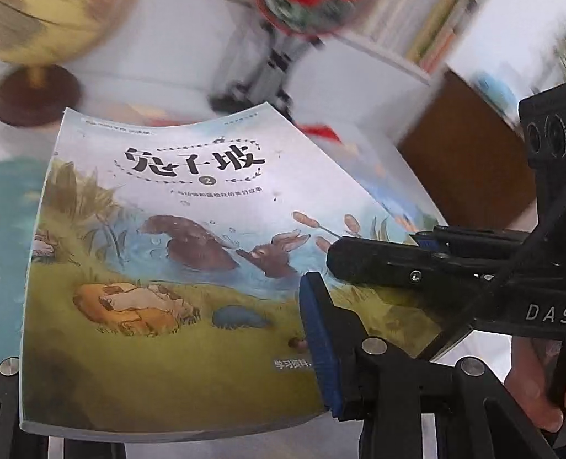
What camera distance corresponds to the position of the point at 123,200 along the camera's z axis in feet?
0.438

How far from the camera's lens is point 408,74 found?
26.32 inches

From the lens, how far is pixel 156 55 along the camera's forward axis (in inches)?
17.85

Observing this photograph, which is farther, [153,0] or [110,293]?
[153,0]

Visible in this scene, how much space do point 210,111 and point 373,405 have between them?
1.659ft

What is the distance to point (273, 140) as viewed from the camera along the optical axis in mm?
222

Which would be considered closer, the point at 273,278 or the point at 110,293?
the point at 110,293

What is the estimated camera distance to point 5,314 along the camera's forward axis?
0.169 meters

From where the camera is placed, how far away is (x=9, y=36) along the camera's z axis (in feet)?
0.639

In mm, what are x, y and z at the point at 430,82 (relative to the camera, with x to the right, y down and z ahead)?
(366, -340, 712)

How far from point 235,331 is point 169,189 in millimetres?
83

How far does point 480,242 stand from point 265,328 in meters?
0.131

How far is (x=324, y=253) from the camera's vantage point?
157 millimetres

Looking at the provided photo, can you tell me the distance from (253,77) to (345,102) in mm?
253

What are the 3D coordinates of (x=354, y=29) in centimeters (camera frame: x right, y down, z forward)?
(15.4, -39.1, 58.2)

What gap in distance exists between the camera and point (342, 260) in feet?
0.475

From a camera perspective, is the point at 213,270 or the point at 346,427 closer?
the point at 213,270

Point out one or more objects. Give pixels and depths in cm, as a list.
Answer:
- stand (276, 67): 49.7 cm
- thin picture book (156, 246): 12.4 cm
